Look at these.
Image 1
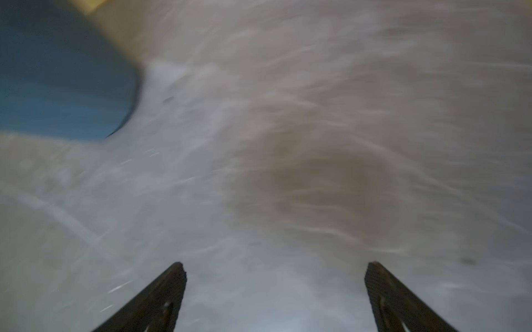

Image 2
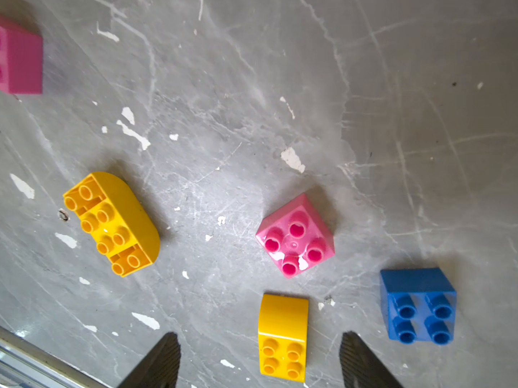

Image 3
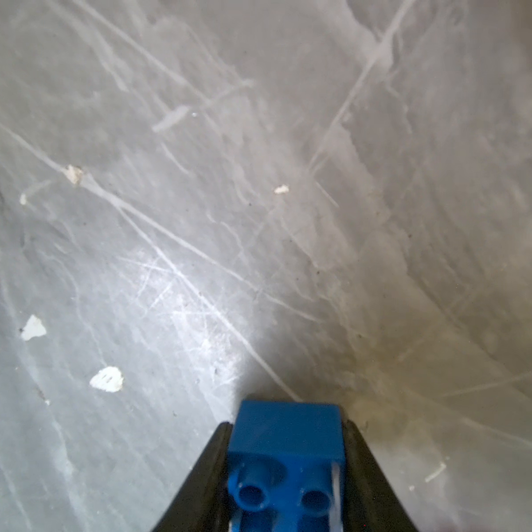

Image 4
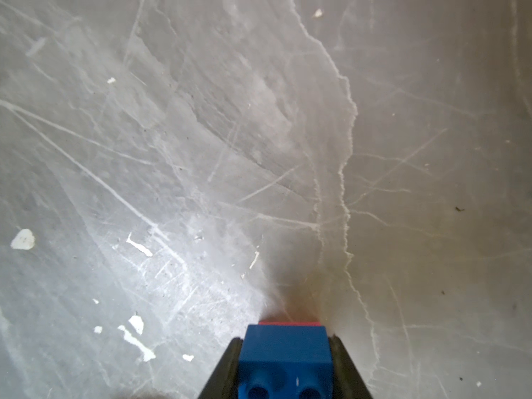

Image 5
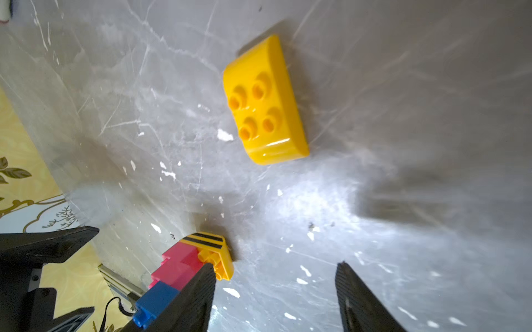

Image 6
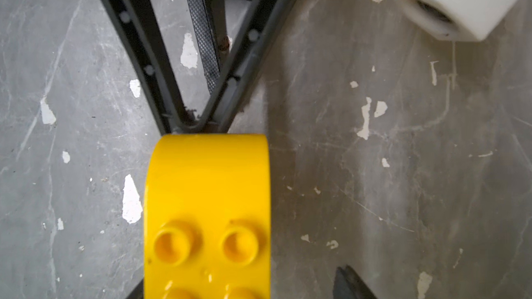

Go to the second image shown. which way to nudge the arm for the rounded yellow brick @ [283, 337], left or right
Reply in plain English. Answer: To bring the tool in line with the rounded yellow brick @ [283, 337], nudge it right.
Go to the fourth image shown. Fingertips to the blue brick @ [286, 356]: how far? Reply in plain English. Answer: The straight-line distance between the gripper tips and the blue brick @ [286, 356] is 2.3 cm.
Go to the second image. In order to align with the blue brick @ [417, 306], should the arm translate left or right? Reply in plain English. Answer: The lateral correction needed for the blue brick @ [417, 306] is to the right.
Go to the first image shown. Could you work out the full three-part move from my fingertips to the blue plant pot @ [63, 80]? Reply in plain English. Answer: The move that takes the tool tip to the blue plant pot @ [63, 80], in its own frame, is 15.3 cm left, 7.9 cm up and 8.3 cm forward.
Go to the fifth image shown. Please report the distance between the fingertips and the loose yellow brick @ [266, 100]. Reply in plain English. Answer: The loose yellow brick @ [266, 100] sits 8.3 cm from the gripper's fingertips.
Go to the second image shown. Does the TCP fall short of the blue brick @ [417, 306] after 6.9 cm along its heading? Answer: no
